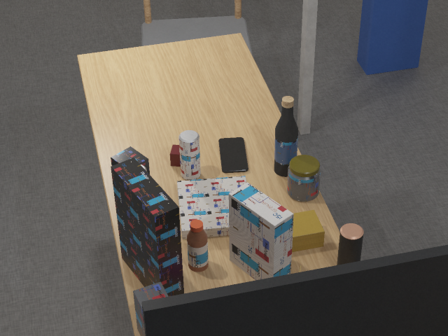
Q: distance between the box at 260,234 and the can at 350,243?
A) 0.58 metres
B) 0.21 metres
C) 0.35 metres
B) 0.21 metres
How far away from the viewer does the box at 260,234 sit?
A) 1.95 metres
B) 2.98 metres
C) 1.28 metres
A) 1.95 metres
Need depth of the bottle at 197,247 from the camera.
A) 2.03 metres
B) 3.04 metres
A) 2.03 metres
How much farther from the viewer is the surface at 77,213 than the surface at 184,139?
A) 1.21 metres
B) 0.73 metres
A) 1.21 metres
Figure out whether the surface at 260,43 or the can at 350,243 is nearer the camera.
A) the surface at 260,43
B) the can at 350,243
B) the can at 350,243
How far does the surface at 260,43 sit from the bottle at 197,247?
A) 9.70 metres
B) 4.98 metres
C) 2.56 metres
C) 2.56 metres
